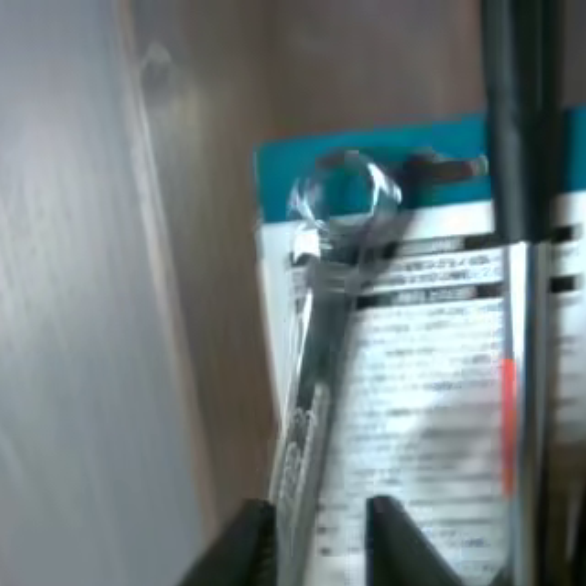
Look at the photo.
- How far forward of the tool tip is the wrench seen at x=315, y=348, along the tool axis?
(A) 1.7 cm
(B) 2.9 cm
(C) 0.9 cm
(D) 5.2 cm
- D
